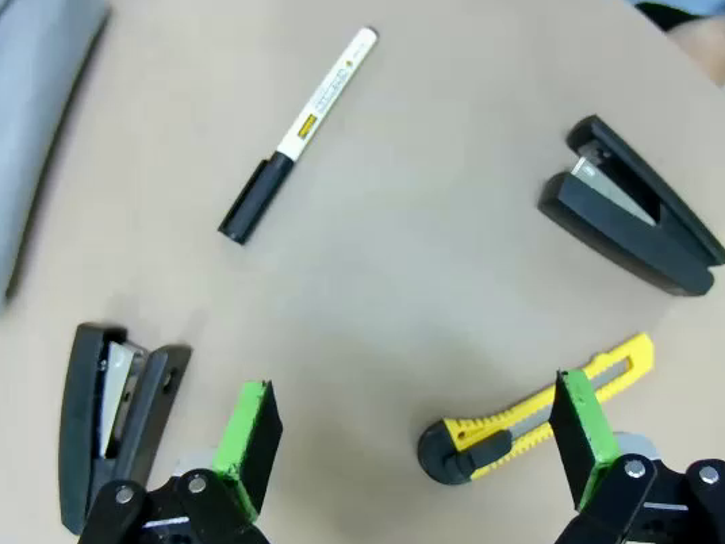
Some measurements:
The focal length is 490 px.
Q: i need the depth for the yellow utility knife near (534, 416)
Measure in meters. Reply in plain English.
A: Somewhere near 0.250 meters.
Q: i need the depth for the spot at (720, 255)
Measure in meters. Reply in plain English.
A: Somewhere near 0.244 meters.
Q: i need the depth for the spot at (162, 230)
Measure in meters. Reply in plain English.
A: Somewhere near 0.245 meters.
Q: i need the depth for the spot at (598, 157)
Measure in meters. Reply in plain English.
A: Somewhere near 0.248 meters.
Q: i need the depth for the marker near (298, 131)
Measure in meters. Reply in plain English.
A: Somewhere near 0.246 meters.
